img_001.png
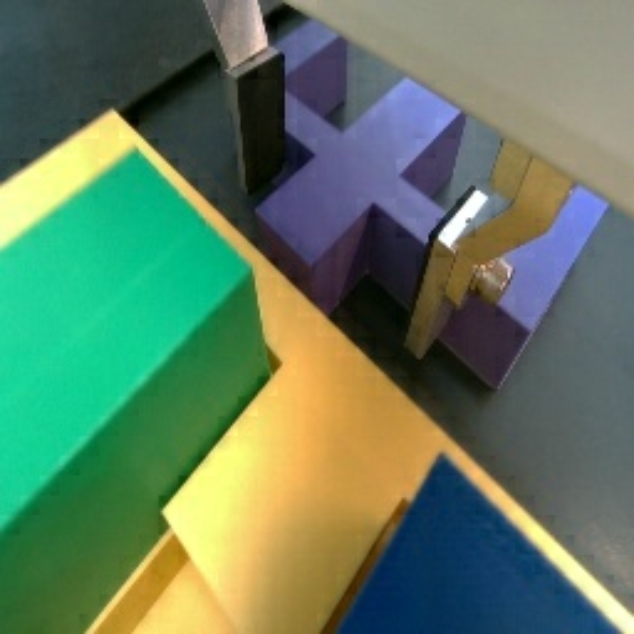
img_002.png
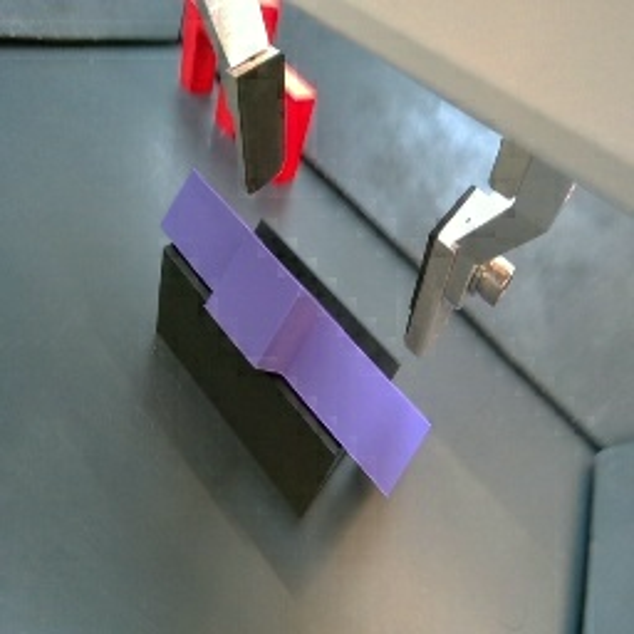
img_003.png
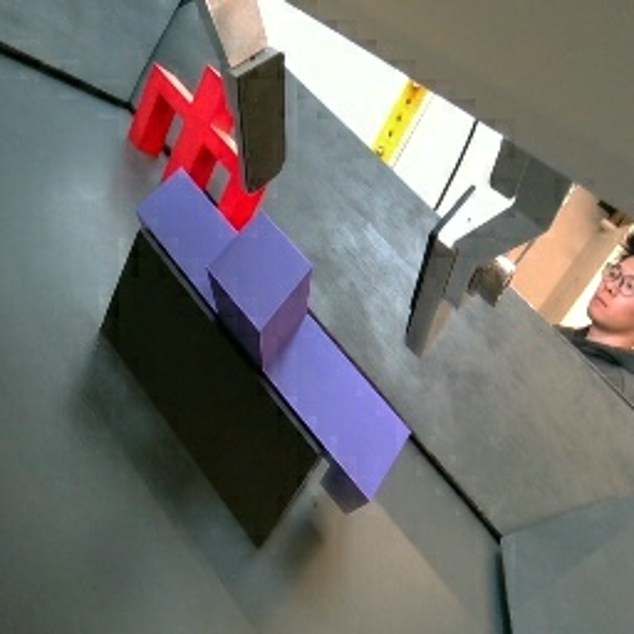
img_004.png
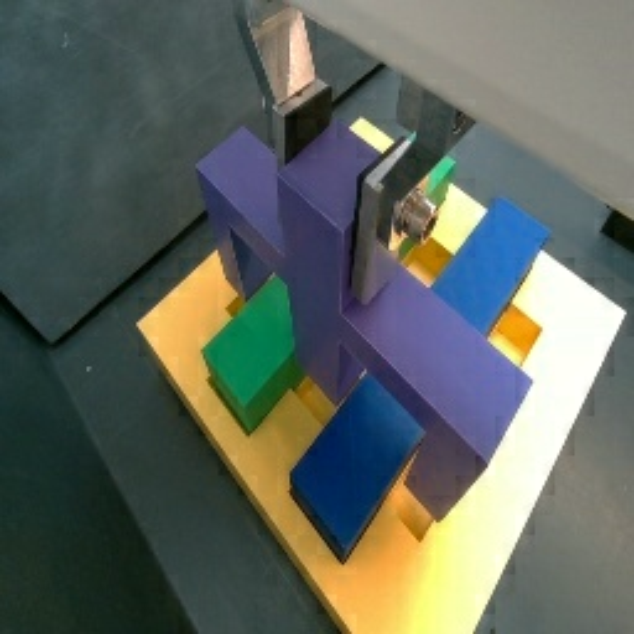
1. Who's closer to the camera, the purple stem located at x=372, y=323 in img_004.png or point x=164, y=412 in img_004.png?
the purple stem located at x=372, y=323 in img_004.png
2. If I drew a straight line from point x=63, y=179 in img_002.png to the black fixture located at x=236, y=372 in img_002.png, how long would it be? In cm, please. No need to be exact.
about 19 cm
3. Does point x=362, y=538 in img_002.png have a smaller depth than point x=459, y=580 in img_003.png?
yes
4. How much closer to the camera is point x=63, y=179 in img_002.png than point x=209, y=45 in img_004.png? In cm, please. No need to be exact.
8 cm
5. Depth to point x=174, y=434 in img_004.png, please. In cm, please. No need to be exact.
about 28 cm
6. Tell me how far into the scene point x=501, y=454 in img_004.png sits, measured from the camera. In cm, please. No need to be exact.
about 21 cm
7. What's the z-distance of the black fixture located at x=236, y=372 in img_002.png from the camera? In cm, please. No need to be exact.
about 20 cm
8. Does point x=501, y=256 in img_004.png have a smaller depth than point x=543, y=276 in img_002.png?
yes
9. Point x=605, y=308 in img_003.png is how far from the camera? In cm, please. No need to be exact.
about 111 cm
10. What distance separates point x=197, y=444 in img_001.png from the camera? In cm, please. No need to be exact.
about 8 cm
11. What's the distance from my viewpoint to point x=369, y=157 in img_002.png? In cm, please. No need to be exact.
about 40 cm
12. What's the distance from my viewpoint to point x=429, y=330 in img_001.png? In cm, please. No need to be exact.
about 12 cm
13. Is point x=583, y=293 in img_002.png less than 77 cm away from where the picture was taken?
yes
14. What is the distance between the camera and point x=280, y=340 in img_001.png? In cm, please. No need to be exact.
about 9 cm
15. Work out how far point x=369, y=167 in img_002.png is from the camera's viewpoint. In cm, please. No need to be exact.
about 40 cm
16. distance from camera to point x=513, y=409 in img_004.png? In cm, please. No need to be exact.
about 13 cm
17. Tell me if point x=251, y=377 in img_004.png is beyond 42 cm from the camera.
no
